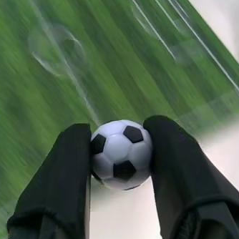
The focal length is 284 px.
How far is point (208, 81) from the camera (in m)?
0.214
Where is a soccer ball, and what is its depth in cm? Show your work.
Position in the image: (122, 154)
Edge pixels: (122, 120), (122, 190)
Apparent span = 190 - 120 = 70 px
Physical span: about 2.1 cm
Depth = focal length * physical span / apparent span = 284 * 2.1 / 70 = 8.5 cm
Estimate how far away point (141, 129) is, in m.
0.090
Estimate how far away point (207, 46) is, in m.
0.229
